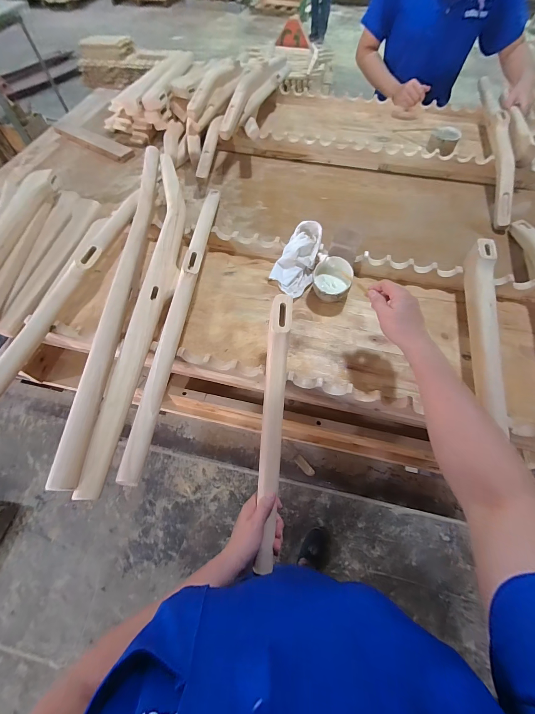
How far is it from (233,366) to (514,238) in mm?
786

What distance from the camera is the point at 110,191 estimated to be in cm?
86.3

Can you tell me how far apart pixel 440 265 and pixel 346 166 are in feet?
1.615

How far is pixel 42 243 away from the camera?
0.700 m

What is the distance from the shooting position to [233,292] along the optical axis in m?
0.656

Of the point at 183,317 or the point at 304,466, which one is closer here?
the point at 183,317

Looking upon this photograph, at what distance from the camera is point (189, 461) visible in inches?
53.73

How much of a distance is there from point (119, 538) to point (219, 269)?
3.915 feet

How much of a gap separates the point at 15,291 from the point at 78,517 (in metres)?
1.054

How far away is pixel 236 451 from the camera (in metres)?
0.675

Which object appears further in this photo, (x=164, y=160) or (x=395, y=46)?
(x=395, y=46)

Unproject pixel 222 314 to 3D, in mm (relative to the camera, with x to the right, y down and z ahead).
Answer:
(-94, -90, 617)

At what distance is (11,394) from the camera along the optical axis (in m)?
0.728

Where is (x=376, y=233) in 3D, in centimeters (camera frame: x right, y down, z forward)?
(28.2, -32.0, 76.0)

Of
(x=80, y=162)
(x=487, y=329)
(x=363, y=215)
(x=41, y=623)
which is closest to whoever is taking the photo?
(x=487, y=329)

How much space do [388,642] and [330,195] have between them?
0.939m

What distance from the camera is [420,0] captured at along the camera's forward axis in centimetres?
87.8

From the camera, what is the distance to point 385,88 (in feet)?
3.300

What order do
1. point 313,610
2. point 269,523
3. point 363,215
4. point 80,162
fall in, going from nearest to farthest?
point 313,610, point 269,523, point 363,215, point 80,162

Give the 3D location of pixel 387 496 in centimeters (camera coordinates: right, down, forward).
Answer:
(25.3, 29.5, 62.1)

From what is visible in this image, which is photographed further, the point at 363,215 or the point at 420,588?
the point at 420,588

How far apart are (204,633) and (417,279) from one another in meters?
0.685

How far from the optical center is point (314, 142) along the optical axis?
2.931ft
